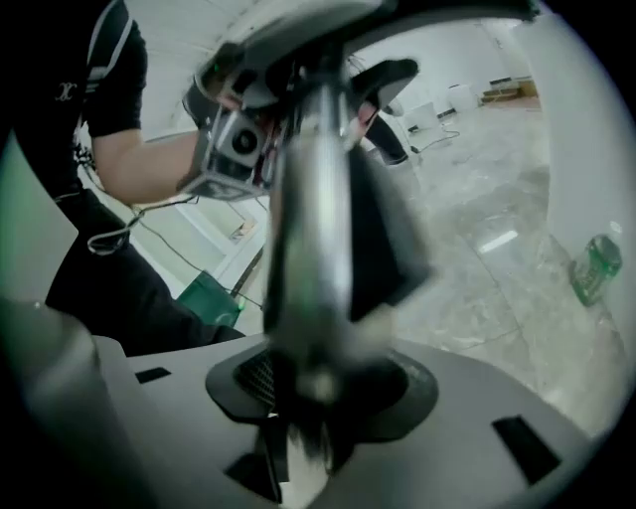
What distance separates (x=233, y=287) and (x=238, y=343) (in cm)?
224.4

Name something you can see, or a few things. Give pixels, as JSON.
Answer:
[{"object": "metal wand", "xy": [312, 230]}]

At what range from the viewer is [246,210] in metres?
2.44

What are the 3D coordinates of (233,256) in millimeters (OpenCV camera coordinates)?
(-1331, 19, 2087)

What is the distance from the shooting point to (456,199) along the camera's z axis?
1.893ft

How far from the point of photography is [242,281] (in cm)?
205.9

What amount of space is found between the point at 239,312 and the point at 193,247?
1276 millimetres

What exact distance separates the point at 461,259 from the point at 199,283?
6.042ft

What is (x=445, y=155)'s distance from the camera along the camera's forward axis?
0.93m

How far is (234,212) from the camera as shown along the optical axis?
2.32m

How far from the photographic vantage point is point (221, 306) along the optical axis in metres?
1.25

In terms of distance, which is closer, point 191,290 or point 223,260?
point 191,290

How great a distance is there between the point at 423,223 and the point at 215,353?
82.6cm

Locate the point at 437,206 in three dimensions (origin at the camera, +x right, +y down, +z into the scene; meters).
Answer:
(0.603, -0.256, 0.643)

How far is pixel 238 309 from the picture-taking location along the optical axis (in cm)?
137.4

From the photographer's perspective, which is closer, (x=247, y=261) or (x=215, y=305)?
(x=215, y=305)

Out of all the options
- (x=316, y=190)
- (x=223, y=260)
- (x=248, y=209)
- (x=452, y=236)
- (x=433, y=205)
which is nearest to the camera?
(x=316, y=190)

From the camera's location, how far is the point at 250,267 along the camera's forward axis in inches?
87.14
